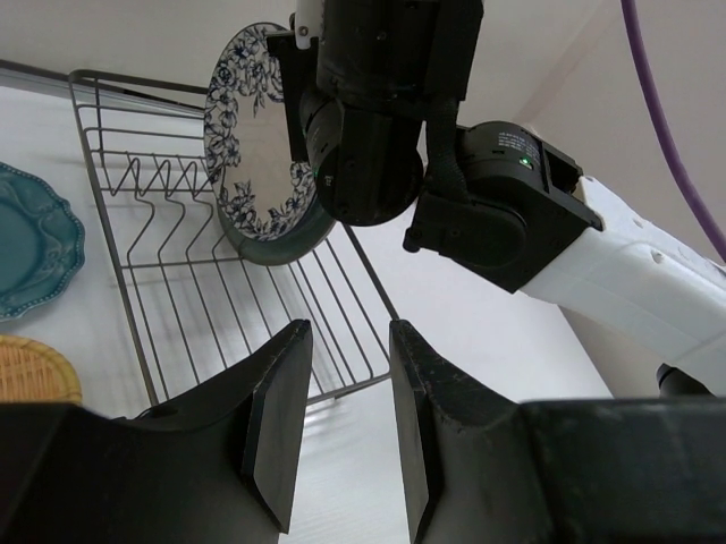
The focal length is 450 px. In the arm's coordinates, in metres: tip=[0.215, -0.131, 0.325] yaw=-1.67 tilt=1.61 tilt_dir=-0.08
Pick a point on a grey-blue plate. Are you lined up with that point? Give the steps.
Grey-blue plate: pixel (41, 232)
Going straight down, the gripper lands at: (179, 525)
Offset right in the picture: about -0.200 m
Offset up in the picture: about 0.240 m
Picture right, in the arm's axes = (cos(yaw), sin(yaw)) = (cos(-1.67), sin(-1.67)) = (-0.099, -0.995)
Picture up, in the arm's axes = (-sin(yaw), cos(yaw)) = (0.995, -0.099)
Move = offset right * picture right + offset up * picture up = -0.200 * (-0.099, -0.995) + 0.240 * (0.995, -0.099) = (0.259, 0.175) m
New position = tip + move = (0.215, -0.131) + (0.259, 0.175) = (0.474, 0.044) m
Length of the move = sqrt(0.259^2 + 0.175^2) = 0.313 m
Lined up (within 0.02 m)? 0.313 >= 0.02, so no
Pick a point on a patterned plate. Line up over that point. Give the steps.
Patterned plate: pixel (276, 220)
Going straight down, the gripper lands at: (179, 525)
Offset right in the picture: about 0.010 m
Offset up in the picture: about 0.268 m
Picture right, in the arm's axes = (cos(yaw), sin(yaw)) = (cos(-1.67), sin(-1.67)) = (-0.099, -0.995)
Picture up, in the arm's axes = (-sin(yaw), cos(yaw)) = (0.995, -0.099)
Move = offset right * picture right + offset up * picture up = 0.010 * (-0.099, -0.995) + 0.268 * (0.995, -0.099) = (0.266, -0.036) m
New position = tip + move = (0.215, -0.131) + (0.266, -0.036) = (0.481, -0.167) m
Length of the move = sqrt(0.266^2 + (-0.036)^2) = 0.268 m
Lined up to begin with (within 0.02 m)? 0.268 >= 0.02, so no
